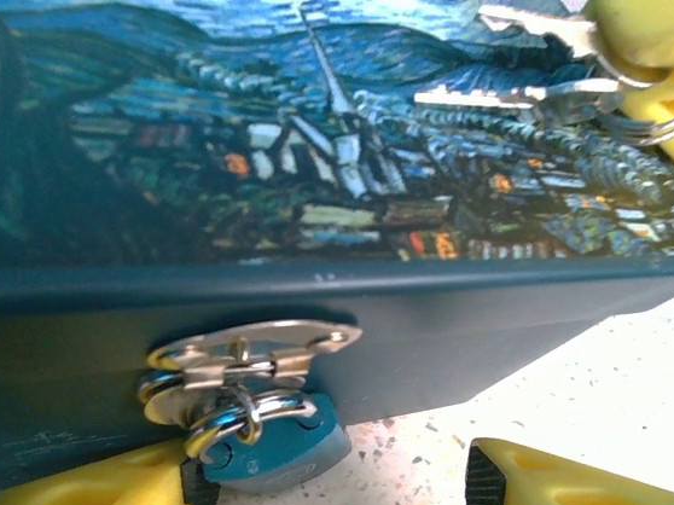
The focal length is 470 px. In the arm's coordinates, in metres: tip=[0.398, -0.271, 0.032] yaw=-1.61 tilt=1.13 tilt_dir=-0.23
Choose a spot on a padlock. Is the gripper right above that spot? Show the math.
Padlock: pixel (274, 443)
Where the gripper would land: (310, 483)
Gap right in the image ≈ -0.017 m
Gap up in the image ≈ -0.003 m
Image right, in the arm's axes = (cos(yaw), sin(yaw)) = (cos(-1.61), sin(-1.61)) = (-0.039, -0.999)
Image up, in the arm's axes = (-sin(yaw), cos(yaw)) = (0.999, -0.039)
Move = gap right * image right + gap up * image up = -0.017 * (-0.039, -0.999) + (-0.003) * (0.999, -0.039) = (-0.002, 0.017) m
Target = tip + move = (0.398, -0.271) + (-0.002, 0.017) = (0.396, -0.254) m
Length of the move = sqrt((-0.002)^2 + 0.017^2) = 0.017 m
Lined up (within 0.02 m)? 0.017 < 0.02, so yes
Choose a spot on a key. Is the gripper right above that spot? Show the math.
Key: pixel (509, 96)
Where the gripper would land: (310, 483)
Gap right in the image ≈ 0.005 m
Gap up in the image ≈ 0.040 m
Image right, in the arm's axes = (cos(yaw), sin(yaw)) = (cos(-1.61), sin(-1.61)) = (-0.039, -0.999)
Image up, in the arm's axes = (-sin(yaw), cos(yaw)) = (0.999, -0.039)
Move = gap right * image right + gap up * image up = 0.005 * (-0.039, -0.999) + 0.040 * (0.999, -0.039) = (0.040, -0.007) m
Target = tip + move = (0.398, -0.271) + (0.040, -0.007) = (0.438, -0.278) m
Length of the move = sqrt(0.040^2 + (-0.007)^2) = 0.041 m
Lined up (within 0.02 m)? 0.041 >= 0.02, so no
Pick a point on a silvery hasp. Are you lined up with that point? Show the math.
Silvery hasp: pixel (250, 350)
Where the gripper would land: (310, 483)
Gap right in the image ≈ -0.027 m
Gap up in the image ≈ -0.002 m
Image right, in the arm's axes = (cos(yaw), sin(yaw)) = (cos(-1.61), sin(-1.61)) = (-0.039, -0.999)
Image up, in the arm's axes = (-sin(yaw), cos(yaw)) = (0.999, -0.039)
Move = gap right * image right + gap up * image up = -0.027 * (-0.039, -0.999) + (-0.002) * (0.999, -0.039) = (-0.001, 0.027) m
Target = tip + move = (0.398, -0.271) + (-0.001, 0.027) = (0.397, -0.244) m
Length of the move = sqrt((-0.001)^2 + 0.027^2) = 0.027 m
Lined up (within 0.02 m)? 0.027 >= 0.02, so no
